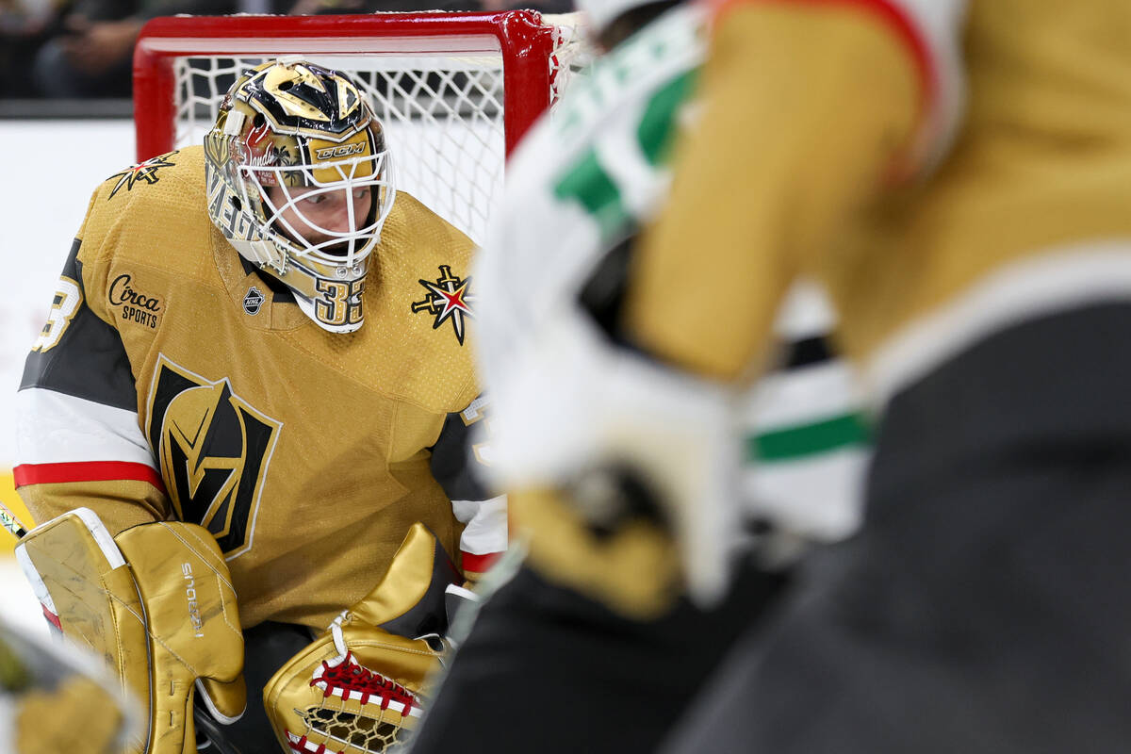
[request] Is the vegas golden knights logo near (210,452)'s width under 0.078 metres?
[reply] No.
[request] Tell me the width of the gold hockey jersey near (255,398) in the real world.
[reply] 0.62 metres.
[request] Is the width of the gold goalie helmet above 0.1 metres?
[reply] Yes.
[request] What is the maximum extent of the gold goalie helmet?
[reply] 0.34 metres.
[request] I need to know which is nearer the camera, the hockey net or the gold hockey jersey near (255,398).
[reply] The gold hockey jersey.
